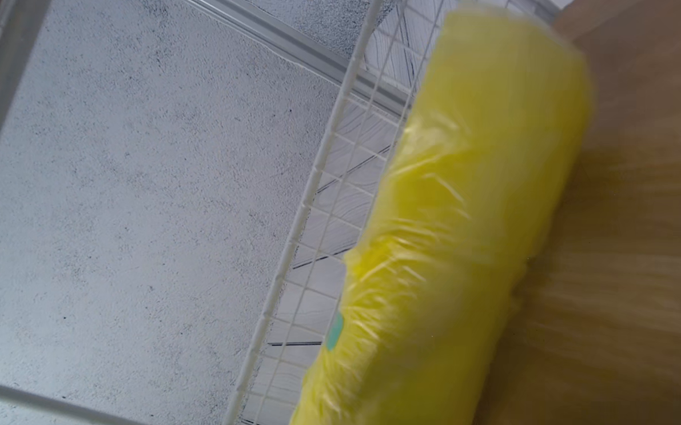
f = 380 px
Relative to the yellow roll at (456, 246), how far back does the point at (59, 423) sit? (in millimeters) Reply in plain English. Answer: Depth difference is 452 millimeters.
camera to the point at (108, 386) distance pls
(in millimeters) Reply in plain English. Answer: Looks like 560 millimeters.
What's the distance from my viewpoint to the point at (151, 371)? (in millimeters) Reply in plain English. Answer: It's about 575 millimeters away.
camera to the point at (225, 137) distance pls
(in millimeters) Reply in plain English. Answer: Roughly 601 millimeters from the viewpoint.
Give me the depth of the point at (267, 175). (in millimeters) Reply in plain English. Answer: 617 millimeters, roughly.
